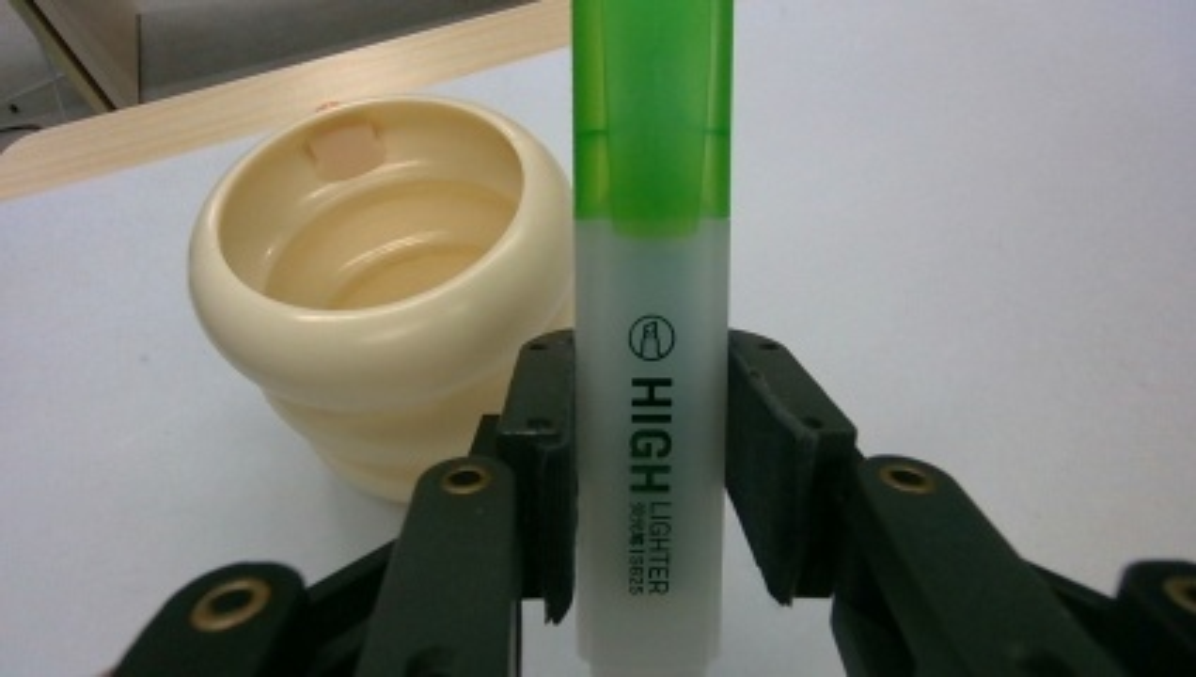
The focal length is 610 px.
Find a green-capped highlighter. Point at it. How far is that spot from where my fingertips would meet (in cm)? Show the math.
Where the fingertips would meet: pixel (650, 379), depth: about 11.4 cm
Green-capped highlighter: pixel (650, 43), depth: about 7.8 cm
Forward = object depth - fingertip depth = 7.8 - 11.4 = -3.6 cm
Right of the fingertips: about -0.3 cm
Down from the fingertips: about -4.5 cm
Total distance = sqrt(forward^2 + right^2 + down^2) = sqrt((-3.6)^2 + (-0.3)^2 + (-4.5)^2) = 5.8 cm
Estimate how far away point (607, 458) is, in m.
0.088
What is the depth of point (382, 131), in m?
0.191
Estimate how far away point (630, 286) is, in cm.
8.4
